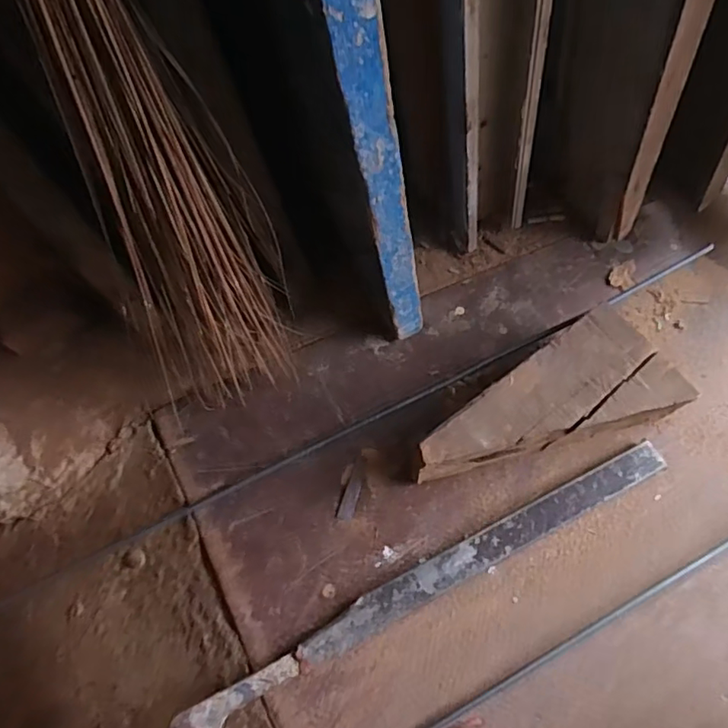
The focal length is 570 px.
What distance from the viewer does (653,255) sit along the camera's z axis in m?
0.74

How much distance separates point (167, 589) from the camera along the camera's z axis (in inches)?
22.21

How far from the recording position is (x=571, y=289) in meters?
0.71

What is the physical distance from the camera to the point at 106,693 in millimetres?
566

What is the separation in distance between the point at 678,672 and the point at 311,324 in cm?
51.6

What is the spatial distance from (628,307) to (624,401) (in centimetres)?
19.1

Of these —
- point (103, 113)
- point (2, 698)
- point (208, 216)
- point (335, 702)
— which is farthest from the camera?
point (2, 698)

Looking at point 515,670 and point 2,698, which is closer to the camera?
point 515,670

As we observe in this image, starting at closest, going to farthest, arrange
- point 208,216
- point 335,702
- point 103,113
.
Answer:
point 103,113 < point 208,216 < point 335,702

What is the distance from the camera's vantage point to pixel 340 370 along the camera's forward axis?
0.65 m

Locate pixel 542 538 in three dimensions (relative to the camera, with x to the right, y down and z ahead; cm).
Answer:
(18.0, 17.5, 56.4)

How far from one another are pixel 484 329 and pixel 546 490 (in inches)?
7.91

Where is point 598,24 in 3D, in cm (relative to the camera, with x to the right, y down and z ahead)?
(21.3, -30.7, 51.9)

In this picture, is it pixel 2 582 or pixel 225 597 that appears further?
pixel 2 582

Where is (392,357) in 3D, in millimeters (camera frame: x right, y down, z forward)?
(33, -7, 660)

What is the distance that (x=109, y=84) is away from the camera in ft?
1.09

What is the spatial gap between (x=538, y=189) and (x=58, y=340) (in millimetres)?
621

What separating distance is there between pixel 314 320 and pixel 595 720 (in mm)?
492

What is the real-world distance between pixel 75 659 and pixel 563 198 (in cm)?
77.4

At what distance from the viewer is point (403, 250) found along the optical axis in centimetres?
51.8

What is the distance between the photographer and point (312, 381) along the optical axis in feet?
2.10

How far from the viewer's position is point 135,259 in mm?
437

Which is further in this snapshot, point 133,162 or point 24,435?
point 24,435
